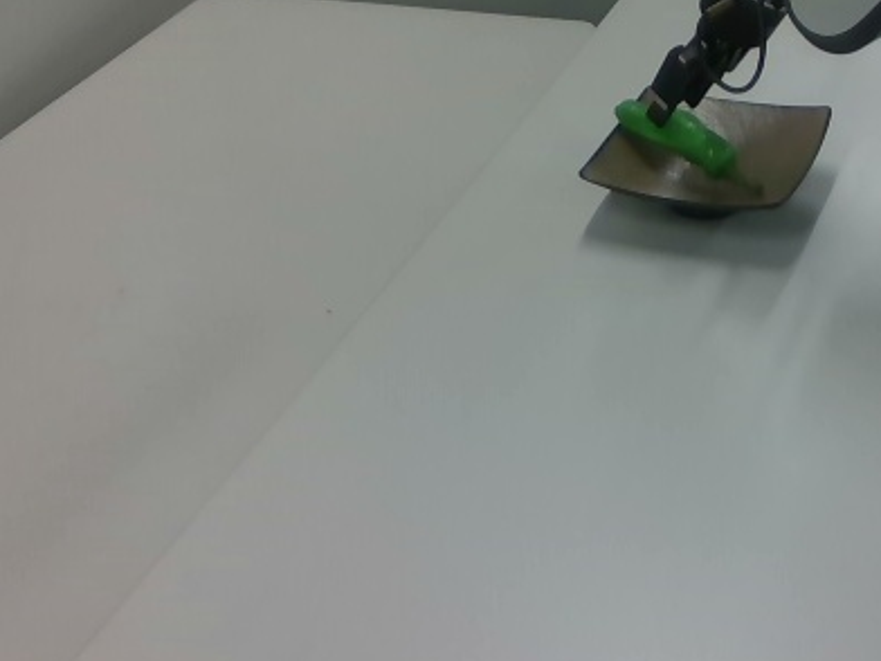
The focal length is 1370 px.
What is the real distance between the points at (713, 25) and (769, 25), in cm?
5.1
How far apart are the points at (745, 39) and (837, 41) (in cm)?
17.8
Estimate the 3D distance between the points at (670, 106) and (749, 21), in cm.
13.0
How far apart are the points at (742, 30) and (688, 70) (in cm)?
6.0
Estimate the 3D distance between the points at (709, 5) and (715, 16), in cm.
1.3
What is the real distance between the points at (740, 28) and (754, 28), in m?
0.012
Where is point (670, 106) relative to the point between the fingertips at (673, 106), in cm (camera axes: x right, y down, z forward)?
-0.5, 0.7, -4.1
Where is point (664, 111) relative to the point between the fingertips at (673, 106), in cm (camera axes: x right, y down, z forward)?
-1.2, 1.1, -4.0
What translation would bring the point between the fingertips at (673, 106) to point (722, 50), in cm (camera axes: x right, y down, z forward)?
4.0, -3.8, -8.7
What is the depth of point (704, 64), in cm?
129.0
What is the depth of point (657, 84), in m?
1.296
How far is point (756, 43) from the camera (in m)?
1.263
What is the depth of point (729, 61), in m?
1.325
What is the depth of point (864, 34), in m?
1.075
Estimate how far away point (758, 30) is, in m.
1.246
